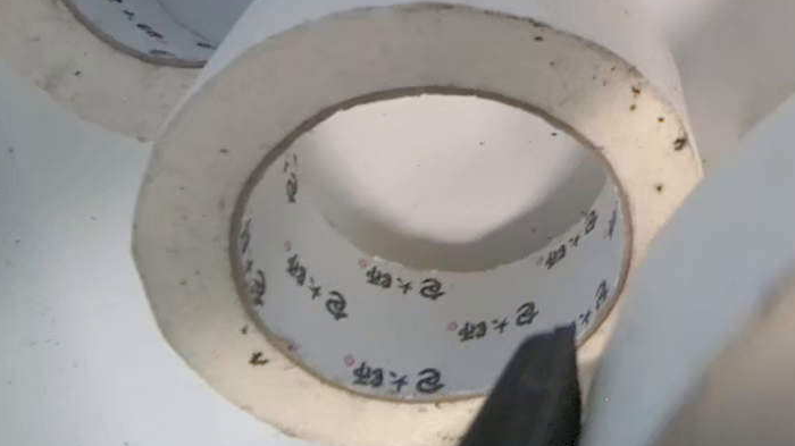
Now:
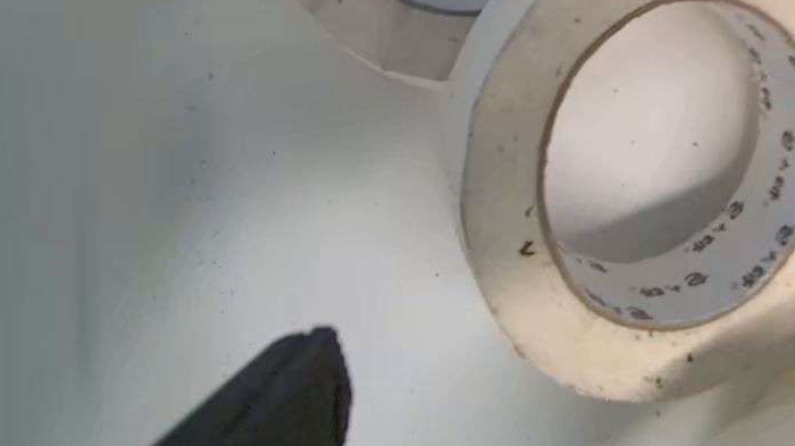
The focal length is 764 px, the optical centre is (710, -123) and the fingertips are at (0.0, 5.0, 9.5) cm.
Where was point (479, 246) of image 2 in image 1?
[201, 363]
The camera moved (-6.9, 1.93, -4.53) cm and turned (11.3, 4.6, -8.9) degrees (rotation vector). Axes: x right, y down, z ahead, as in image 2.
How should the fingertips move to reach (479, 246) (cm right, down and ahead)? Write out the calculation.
Match in image 1: (201, 363)
Lens distortion: small
With the camera's turn undone = (201, 363) rotated by (-11.3, -4.6, 8.9) degrees = (-89, 537)
Parallax in x = -89 - 479 = -568 px
Pixels from centre = -89 - 710 = -799 px
Depth = (focal length * move right - pixels from centre * move ahead) / parallax = (764 * (-6.9) - (-799) * (-4.53)) / (-568) = (-5271.6 - 3619.47) / (-568) = -8891.07 / (-568) = 15.7 cm
Right of the camera ≈ -4.7 cm
Down from the camera ≈ 7.1 cm
From the fingertips = (right, down, depth) - fingertips = (-4.7, 7.1, 15.7) - (0.0, 5.0, 9.5) = (-4.7, 2.1, 6.2) cm
Is that point where the fingertips would close? no
